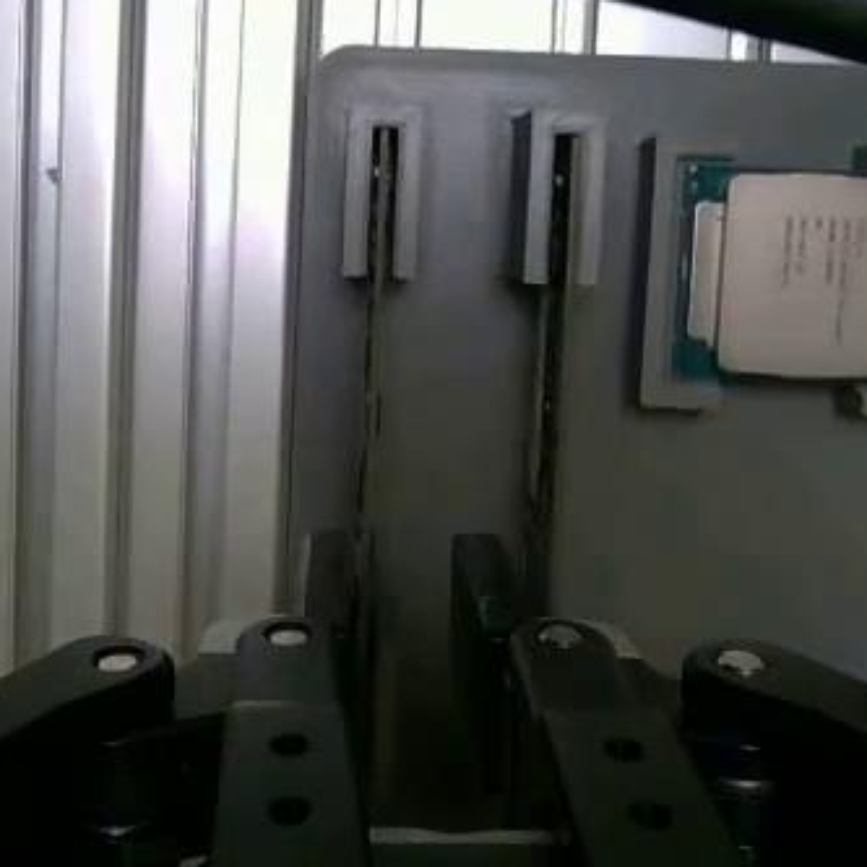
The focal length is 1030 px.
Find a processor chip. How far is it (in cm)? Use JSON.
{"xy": [811, 240], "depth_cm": 21.1}
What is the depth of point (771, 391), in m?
0.227
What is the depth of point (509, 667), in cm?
10.9
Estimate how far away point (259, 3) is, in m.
0.231
